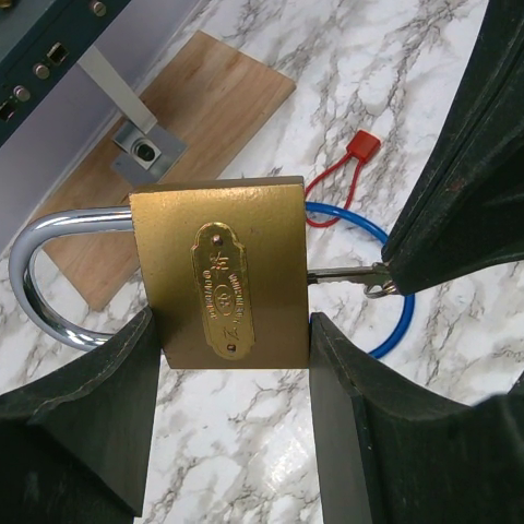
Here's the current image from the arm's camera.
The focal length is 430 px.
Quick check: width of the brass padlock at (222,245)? From the image, the width of the brass padlock at (222,245) is estimated at 5 cm.
